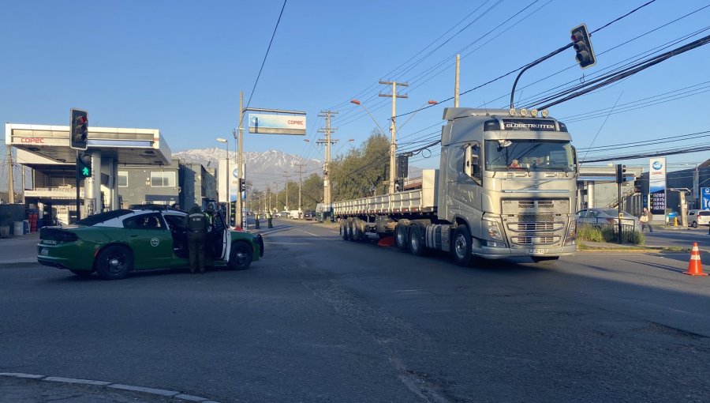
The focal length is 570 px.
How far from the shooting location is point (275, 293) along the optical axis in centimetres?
1028

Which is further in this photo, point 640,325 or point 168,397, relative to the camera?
point 640,325

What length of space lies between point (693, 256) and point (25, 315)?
44.1ft

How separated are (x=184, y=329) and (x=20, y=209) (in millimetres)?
31993

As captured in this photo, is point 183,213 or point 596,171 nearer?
point 183,213

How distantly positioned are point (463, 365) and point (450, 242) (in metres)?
9.75

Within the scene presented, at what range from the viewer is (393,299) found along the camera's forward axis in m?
9.73

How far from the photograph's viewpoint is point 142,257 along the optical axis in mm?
12320

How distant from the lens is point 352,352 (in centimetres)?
634

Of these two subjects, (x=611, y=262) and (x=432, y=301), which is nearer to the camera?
(x=432, y=301)

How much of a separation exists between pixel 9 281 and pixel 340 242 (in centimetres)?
1529

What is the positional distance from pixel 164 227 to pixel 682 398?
34.8ft

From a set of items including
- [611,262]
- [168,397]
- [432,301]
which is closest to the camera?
[168,397]

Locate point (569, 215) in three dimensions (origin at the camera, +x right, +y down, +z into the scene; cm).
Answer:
(508, 33, 1354)

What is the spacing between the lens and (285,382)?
527 cm

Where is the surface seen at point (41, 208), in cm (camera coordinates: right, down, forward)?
(-2508, 54, 4569)

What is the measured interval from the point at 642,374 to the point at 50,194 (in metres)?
49.2

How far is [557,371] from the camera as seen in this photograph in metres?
5.63

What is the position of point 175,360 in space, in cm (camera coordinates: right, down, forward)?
(-187, 166, 596)

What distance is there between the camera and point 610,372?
18.4 feet

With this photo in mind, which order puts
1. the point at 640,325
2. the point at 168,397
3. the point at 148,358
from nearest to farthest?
the point at 168,397, the point at 148,358, the point at 640,325

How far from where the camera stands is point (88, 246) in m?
11.4

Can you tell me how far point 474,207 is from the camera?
1385 centimetres
